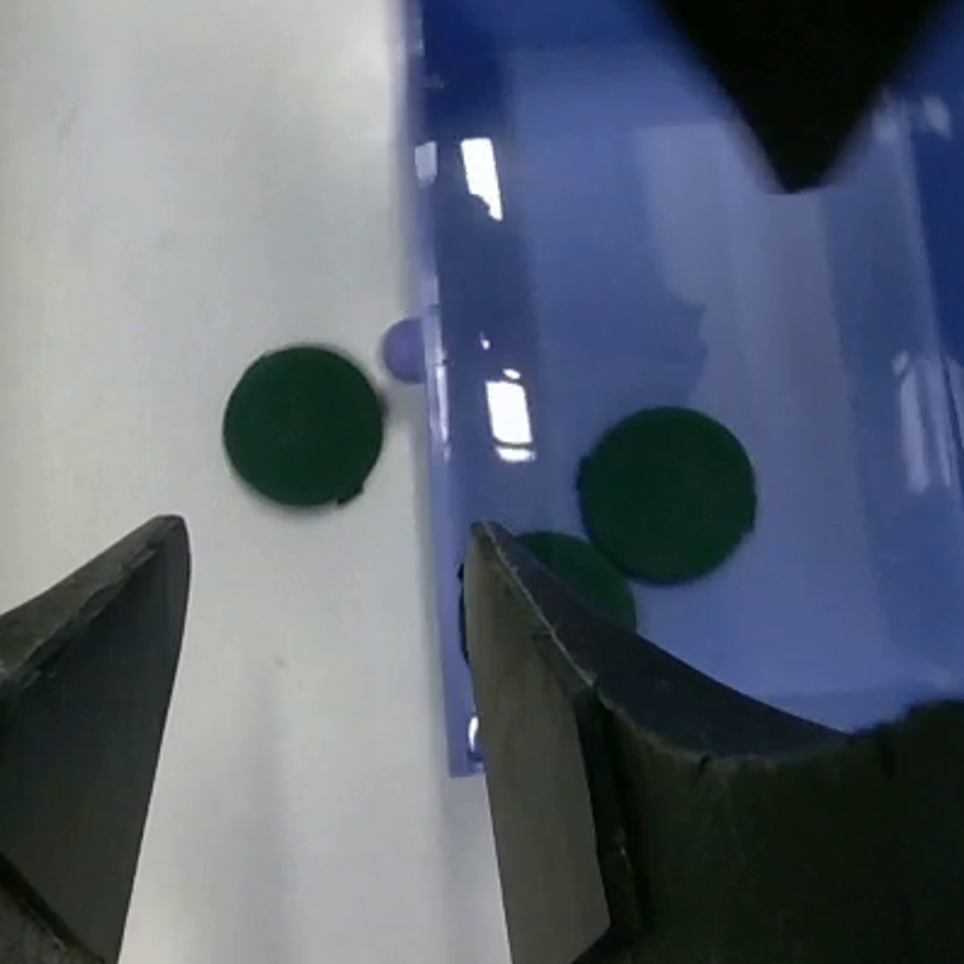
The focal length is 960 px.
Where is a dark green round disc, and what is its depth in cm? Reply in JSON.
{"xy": [302, 414], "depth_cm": 30.7}
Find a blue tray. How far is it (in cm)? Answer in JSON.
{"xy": [885, 324], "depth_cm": 30.0}
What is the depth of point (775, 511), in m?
0.294
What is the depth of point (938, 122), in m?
0.288
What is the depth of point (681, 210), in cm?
31.1
